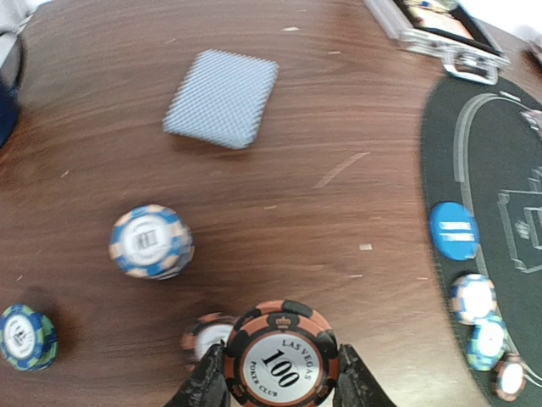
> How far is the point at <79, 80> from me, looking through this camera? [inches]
8.1 in
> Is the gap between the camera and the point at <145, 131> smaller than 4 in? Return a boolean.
false
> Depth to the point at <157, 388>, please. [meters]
0.139 m
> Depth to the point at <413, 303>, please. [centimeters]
18.1 cm
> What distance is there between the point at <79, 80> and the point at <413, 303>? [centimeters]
34.5 cm
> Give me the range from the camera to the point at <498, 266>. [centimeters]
20.0 cm
